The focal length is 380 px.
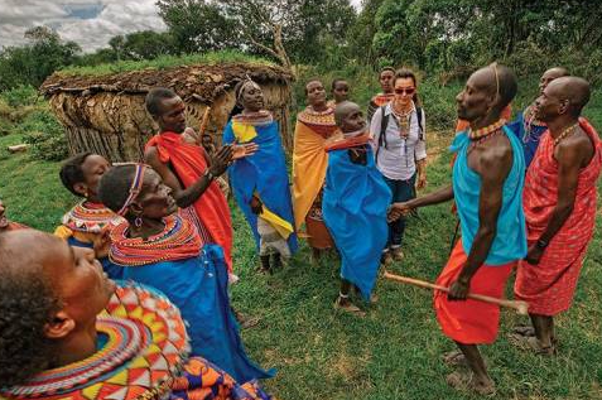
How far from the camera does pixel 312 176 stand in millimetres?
3974

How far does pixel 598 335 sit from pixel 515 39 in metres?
15.6

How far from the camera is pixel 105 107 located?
6134mm

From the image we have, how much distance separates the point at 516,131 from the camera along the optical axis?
10.7ft

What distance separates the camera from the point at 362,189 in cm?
333

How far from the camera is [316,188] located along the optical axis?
3.94 m

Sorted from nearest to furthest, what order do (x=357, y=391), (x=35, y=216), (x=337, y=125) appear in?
(x=357, y=391), (x=337, y=125), (x=35, y=216)

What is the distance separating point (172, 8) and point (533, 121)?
22087mm

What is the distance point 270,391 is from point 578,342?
2.39m

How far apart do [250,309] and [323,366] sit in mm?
1036

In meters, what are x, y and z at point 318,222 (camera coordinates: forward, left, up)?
(4.04, -0.19, -0.23)

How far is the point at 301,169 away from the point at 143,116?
11.0 feet

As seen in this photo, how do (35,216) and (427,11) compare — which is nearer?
(35,216)

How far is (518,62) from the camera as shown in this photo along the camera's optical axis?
1372 cm

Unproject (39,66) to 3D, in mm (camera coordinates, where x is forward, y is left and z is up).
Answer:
(40302, 26661, 13786)

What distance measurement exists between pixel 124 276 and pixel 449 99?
12.0 meters

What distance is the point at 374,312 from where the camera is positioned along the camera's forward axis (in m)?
3.52

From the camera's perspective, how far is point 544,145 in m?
2.47

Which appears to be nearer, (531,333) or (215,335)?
(215,335)

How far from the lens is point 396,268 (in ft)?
13.6

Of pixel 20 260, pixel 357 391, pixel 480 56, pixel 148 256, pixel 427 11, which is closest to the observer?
pixel 20 260

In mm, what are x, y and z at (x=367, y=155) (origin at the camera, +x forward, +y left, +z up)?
(3310, -589, 390)

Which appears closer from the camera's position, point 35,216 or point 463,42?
point 35,216
